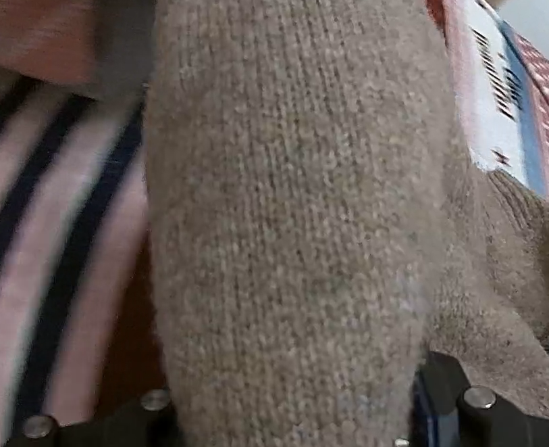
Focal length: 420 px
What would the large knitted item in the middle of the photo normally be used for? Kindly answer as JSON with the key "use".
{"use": "wearing to keep warm"}

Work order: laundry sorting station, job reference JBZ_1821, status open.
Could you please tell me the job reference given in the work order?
JBZ_1821

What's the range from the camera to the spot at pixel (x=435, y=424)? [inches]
3

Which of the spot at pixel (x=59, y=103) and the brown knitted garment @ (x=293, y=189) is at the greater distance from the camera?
spot at pixel (x=59, y=103)

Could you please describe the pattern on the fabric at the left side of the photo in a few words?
Pink and dark stripes

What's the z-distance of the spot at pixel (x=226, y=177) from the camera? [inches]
4

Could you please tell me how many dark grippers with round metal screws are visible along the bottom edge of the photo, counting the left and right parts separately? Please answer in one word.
Two

